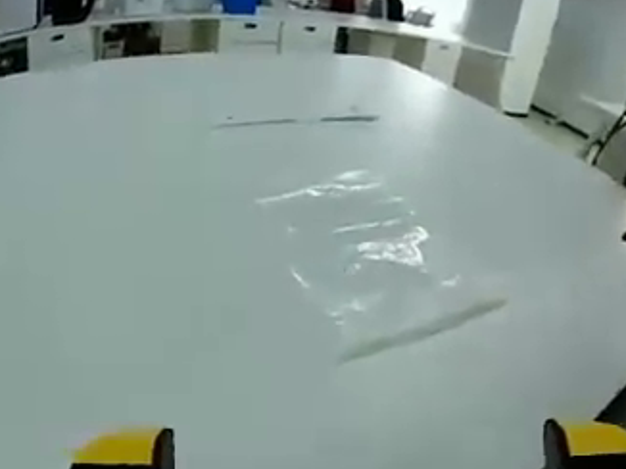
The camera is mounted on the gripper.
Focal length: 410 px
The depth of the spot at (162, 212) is 38.0 centimeters.
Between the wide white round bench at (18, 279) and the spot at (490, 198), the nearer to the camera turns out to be the wide white round bench at (18, 279).
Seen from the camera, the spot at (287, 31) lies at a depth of 241.2 centimeters.
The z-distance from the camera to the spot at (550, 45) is 399.6 centimeters.
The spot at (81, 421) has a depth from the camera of 19.4 centimeters.
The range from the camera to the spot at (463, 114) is 83.2 centimeters.
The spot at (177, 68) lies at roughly 88.0 centimeters from the camera.
